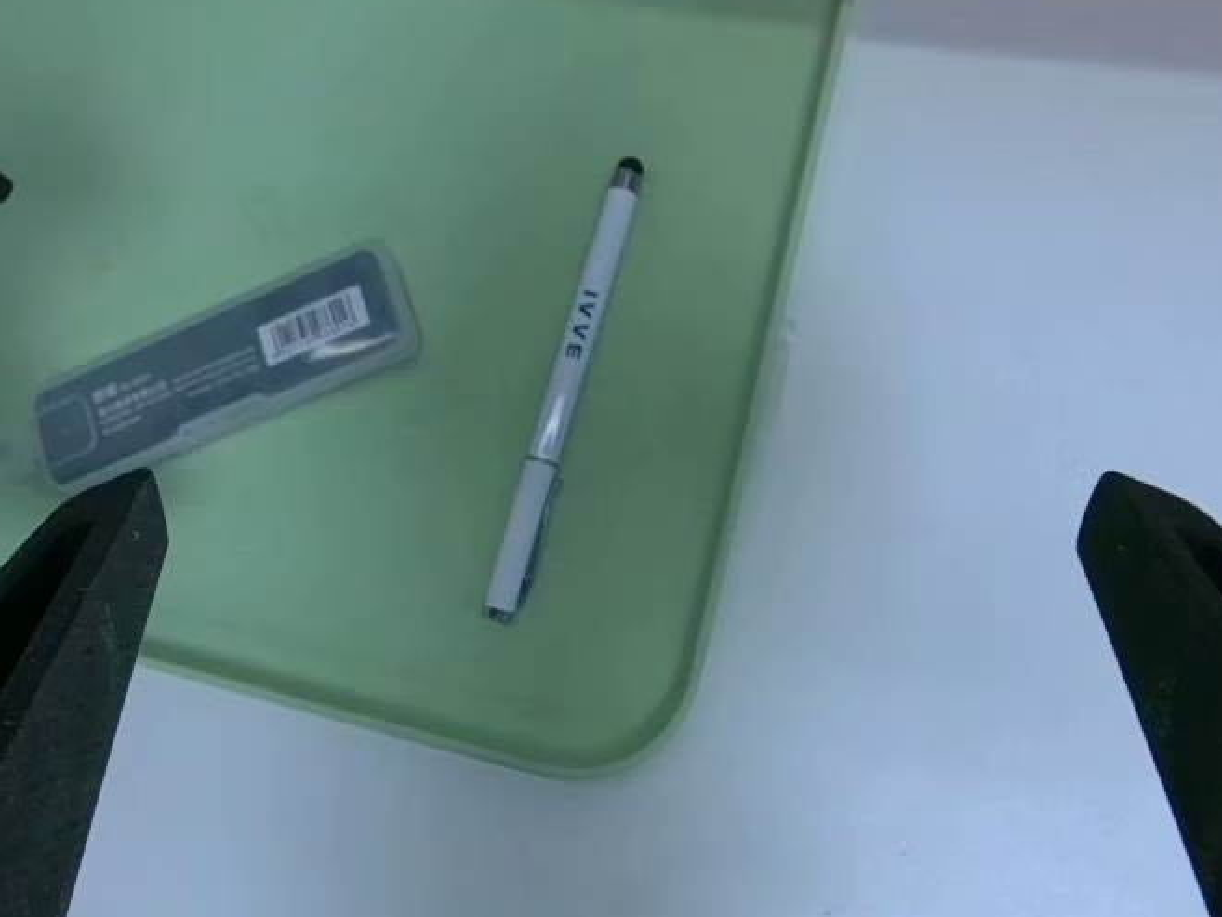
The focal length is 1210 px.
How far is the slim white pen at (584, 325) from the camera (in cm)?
35.2
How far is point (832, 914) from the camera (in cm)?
32.4
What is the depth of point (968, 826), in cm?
31.9
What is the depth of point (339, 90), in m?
0.38
